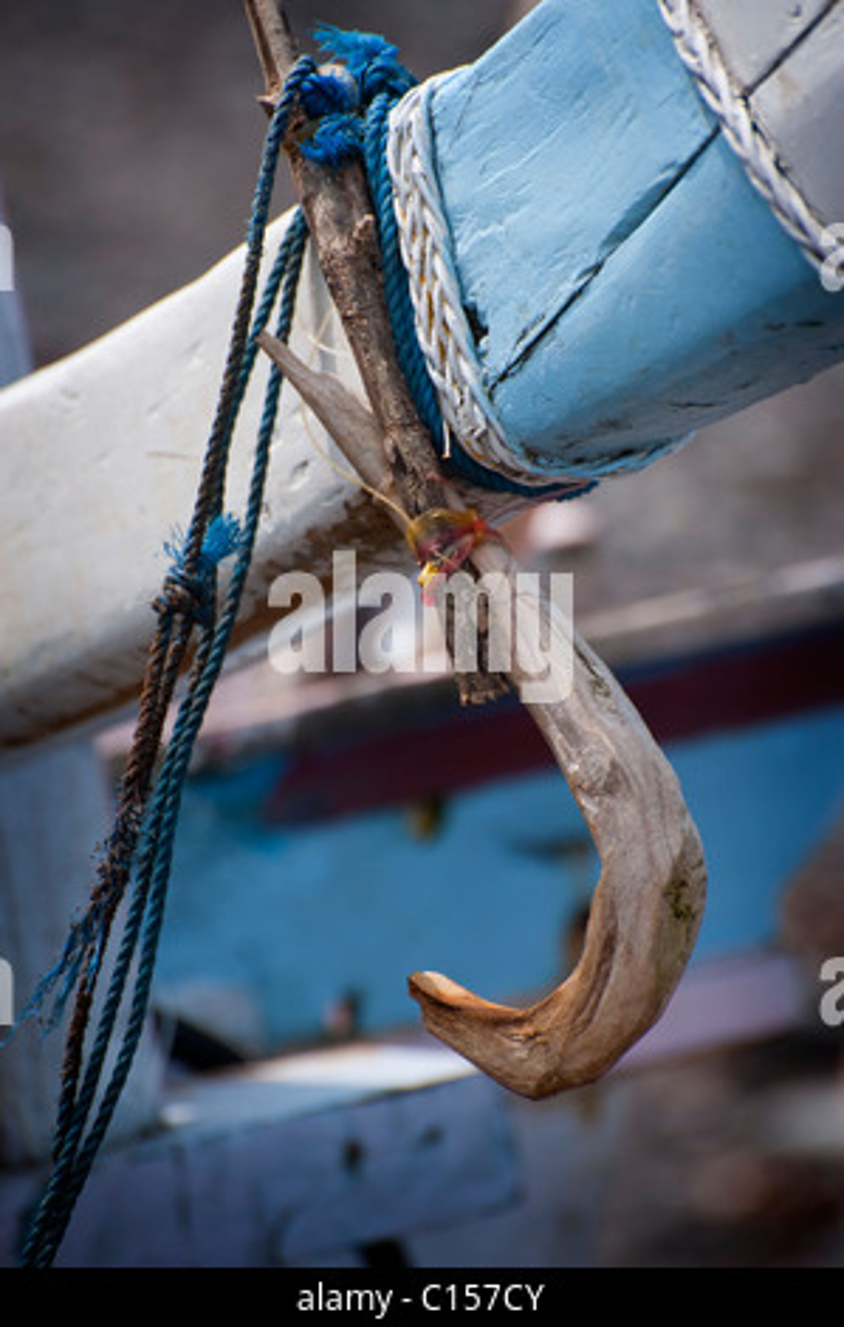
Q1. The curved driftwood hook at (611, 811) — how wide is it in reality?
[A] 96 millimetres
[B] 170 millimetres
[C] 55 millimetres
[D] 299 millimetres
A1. [A] 96 millimetres

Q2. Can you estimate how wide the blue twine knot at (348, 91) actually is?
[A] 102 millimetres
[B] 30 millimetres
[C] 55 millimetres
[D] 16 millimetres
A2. [B] 30 millimetres

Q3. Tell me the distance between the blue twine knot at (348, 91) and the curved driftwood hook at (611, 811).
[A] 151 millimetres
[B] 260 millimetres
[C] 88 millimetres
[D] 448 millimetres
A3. [B] 260 millimetres

